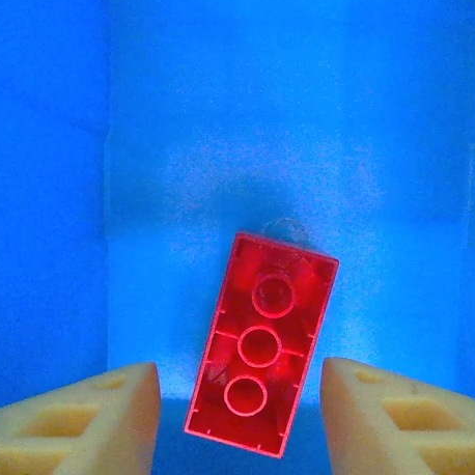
the red brick located at (266,342) less than 6 centimeters from the end effector fingertips
a. Yes b. No
a
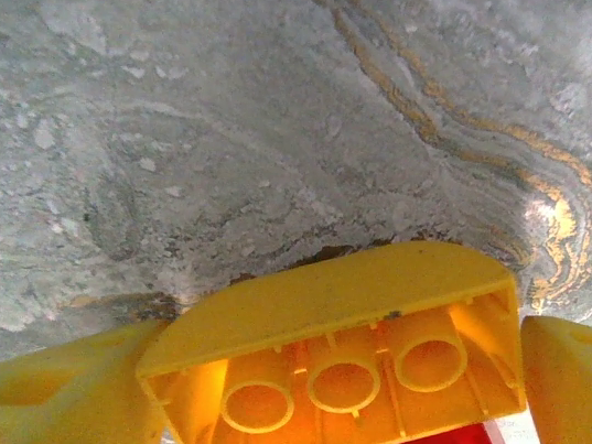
the orange-yellow lego located at (345,301) less than 5 centimeters from the end effector fingertips
a. No b. Yes
b
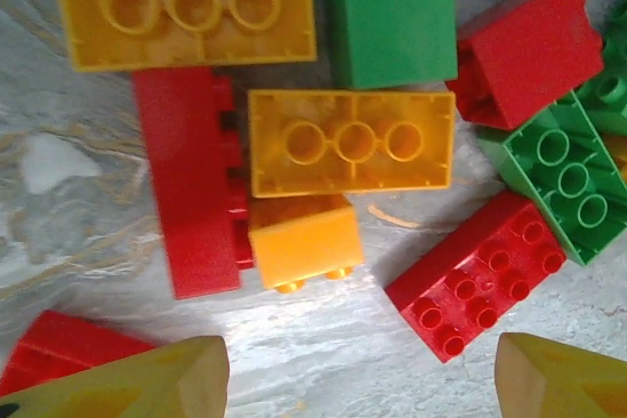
the small orange brick located at (305,242) less than 2 centimeters from the end effector fingertips
a. No b. Yes
a
